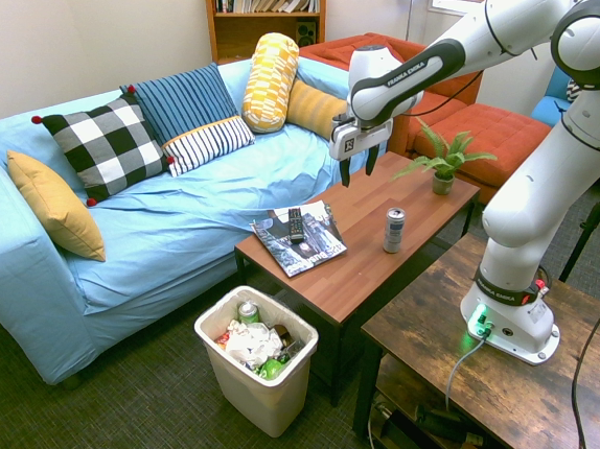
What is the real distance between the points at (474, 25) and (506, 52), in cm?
7.1
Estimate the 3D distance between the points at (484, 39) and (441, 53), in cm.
7.0
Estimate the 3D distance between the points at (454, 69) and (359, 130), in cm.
31.6
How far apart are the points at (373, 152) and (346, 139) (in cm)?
14.0
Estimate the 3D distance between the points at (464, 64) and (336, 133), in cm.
33.8
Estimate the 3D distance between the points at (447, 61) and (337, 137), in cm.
32.8
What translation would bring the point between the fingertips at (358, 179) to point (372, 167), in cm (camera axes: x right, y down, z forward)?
4.0, -3.1, 0.3
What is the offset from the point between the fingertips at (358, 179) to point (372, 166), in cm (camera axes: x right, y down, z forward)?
4.0, -3.4, 0.0
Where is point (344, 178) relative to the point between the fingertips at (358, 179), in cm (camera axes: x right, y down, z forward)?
-4.0, -0.1, -4.2
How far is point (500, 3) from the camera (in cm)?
65.7
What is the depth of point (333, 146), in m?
0.98
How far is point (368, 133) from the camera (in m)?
1.03
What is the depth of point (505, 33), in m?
0.67
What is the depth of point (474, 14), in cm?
69.8
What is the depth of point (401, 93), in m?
0.78
